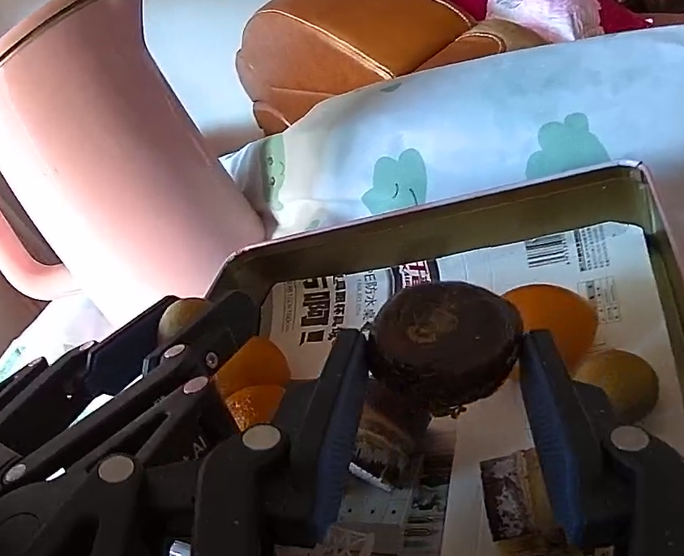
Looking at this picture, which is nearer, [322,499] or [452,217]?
[322,499]

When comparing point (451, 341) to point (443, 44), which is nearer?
point (451, 341)

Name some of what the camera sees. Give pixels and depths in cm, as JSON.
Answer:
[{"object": "dark brown flattened fruit", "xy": [445, 346], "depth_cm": 10.8}, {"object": "pale green fruit", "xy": [622, 382], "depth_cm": 13.1}]

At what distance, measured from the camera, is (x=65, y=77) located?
0.744 feet

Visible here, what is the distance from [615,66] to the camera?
0.19 m

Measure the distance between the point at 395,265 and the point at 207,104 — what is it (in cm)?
212.5

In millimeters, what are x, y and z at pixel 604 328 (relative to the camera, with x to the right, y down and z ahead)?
(97, 21, 169)

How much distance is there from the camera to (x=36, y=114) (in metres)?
0.23

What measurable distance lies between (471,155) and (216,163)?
178 mm

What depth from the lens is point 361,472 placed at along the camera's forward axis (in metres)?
0.16

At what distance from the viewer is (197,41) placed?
1957mm

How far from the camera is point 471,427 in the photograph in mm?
171

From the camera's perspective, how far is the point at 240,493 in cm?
6.9

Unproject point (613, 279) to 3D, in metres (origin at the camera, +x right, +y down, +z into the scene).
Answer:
(0.109, 0.003, 0.180)

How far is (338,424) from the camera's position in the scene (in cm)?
9.2

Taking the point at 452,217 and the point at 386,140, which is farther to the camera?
the point at 386,140

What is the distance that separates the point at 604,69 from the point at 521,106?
0.04 metres

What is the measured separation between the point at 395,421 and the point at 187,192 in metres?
0.20
